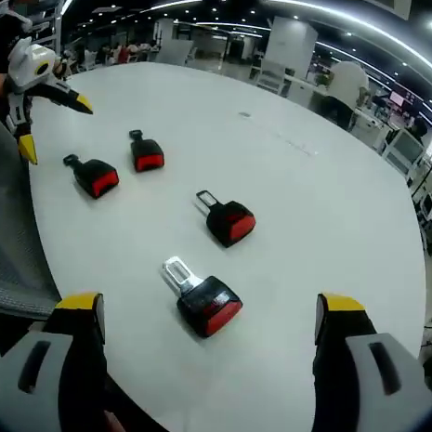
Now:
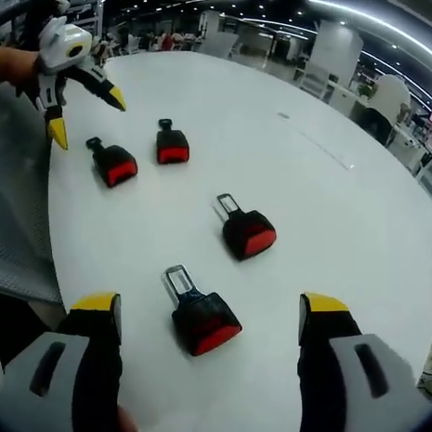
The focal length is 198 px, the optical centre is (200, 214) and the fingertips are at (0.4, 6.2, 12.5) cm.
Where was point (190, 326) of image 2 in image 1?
[196, 311]
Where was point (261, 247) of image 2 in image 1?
[244, 232]
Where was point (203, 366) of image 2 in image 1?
[214, 345]
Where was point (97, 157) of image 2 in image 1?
[78, 172]
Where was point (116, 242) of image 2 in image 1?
[108, 246]
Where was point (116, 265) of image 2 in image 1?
[112, 266]
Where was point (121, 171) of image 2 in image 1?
[103, 182]
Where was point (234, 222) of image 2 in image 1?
[215, 214]
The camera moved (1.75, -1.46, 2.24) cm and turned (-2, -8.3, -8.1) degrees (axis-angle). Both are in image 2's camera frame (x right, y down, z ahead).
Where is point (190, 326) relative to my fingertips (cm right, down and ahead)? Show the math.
In image 1: (196, 311)
Lens distortion: too large to triangulate
Estimated depth ≈ 15.0 cm
Right of the camera ≈ -0.9 cm
Down from the camera ≈ 9.6 cm
From the fingertips = (right, down, depth) − fingertips = (-0.9, 9.6, 15.0) − (0.4, 6.2, 12.5) = (-1.3, 3.4, 2.5) cm
Between the fingers? no
